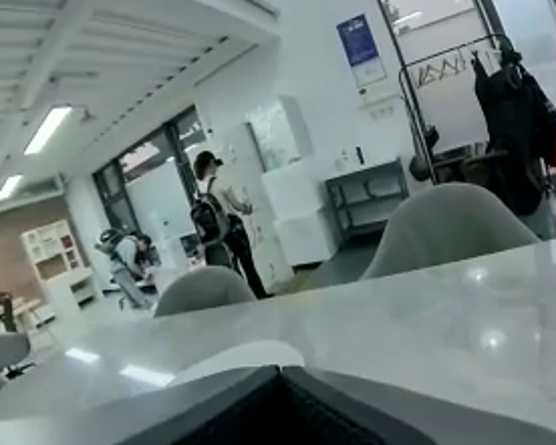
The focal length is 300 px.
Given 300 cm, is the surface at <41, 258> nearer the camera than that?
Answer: no
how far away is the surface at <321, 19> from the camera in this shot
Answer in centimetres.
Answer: ~270.7 cm
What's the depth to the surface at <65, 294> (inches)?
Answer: ~174.2 in
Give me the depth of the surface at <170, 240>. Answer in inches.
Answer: ~171.3 in
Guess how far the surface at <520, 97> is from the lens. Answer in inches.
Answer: ~52.1 in
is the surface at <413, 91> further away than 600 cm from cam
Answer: no
